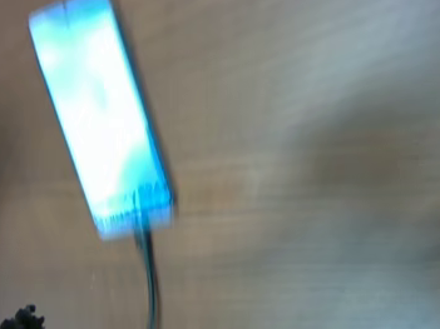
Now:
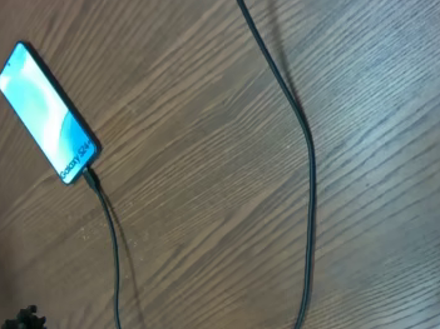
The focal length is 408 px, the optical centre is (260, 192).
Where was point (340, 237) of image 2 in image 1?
out of view
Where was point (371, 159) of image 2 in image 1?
out of view
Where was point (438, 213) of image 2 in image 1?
out of view
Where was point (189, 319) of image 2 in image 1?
out of view
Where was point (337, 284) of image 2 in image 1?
out of view
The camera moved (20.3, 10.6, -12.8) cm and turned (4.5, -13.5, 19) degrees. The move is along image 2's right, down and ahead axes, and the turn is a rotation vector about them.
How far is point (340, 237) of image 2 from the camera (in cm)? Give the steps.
In image 1: out of view, so can't triangulate
Estimated depth ~ 35.8 cm
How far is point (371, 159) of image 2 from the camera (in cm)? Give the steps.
In image 1: out of view, so can't triangulate
Estimated depth ~ 33.1 cm
